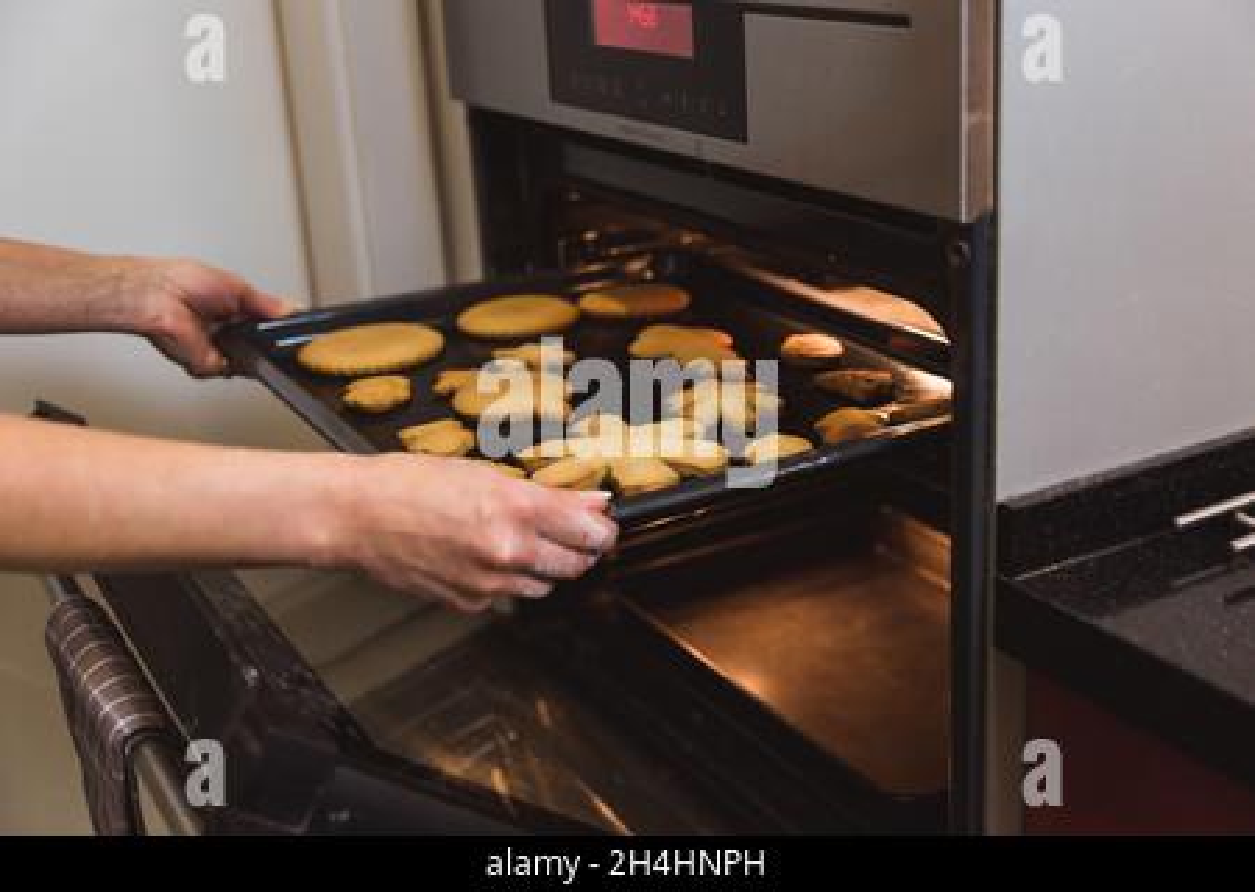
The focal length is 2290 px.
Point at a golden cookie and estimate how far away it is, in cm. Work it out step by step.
Location: (372, 349)
Edges: (297, 358), (442, 341)
Size in pixels = √((442 − 297)² + (358 − 341)²) = 146 px
True size ≈ 9.7 cm
Distance = focal length × true size / size in pixels = 2290 × 9.7 / 146 = 152.1 cm
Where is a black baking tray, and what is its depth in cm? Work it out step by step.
Location: (603, 341)
Edges: (218, 341), (944, 386)
Size in pixels = √((944 − 218)² + (386 − 341)²) = 727 px
True size ≈ 49.0 cm
Distance = focal length × true size / size in pixels = 2290 × 49.0 / 727 = 154.3 cm
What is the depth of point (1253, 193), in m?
1.310
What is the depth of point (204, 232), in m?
1.659
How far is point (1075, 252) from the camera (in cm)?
124.6
